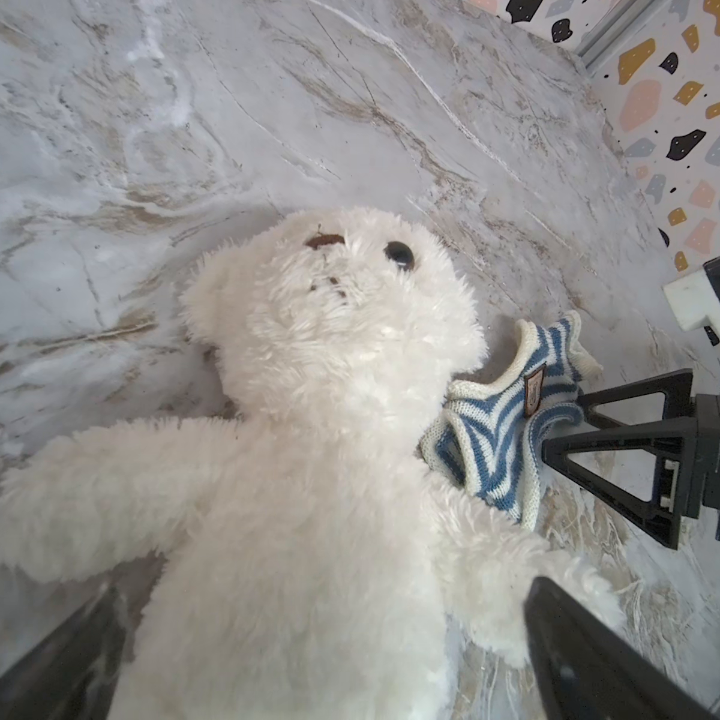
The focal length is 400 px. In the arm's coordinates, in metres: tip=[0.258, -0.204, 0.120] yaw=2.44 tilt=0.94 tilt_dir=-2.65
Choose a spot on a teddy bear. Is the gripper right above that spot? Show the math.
Teddy bear: pixel (324, 546)
Where the gripper would land: (271, 601)
Gap right in the picture ≈ 0.016 m
Gap up in the picture ≈ 0.014 m
Picture right, in the arm's axes = (cos(yaw), sin(yaw)) = (cos(2.44), sin(2.44)) = (-0.764, 0.645)
Picture up, in the arm's axes = (-sin(yaw), cos(yaw)) = (-0.645, -0.764)
Move = gap right · picture right + gap up · picture up = 0.016 · (-0.764, 0.645) + 0.014 · (-0.645, -0.764) = (-0.021, 0.000) m
Target = tip + move = (0.258, -0.204) + (-0.021, 0.000) = (0.237, -0.204) m
Length of the move = √((-0.021)² + 0.000²) = 0.021 m
Lined up (within 0.02 m)? 0.021 ≥ 0.02, so no
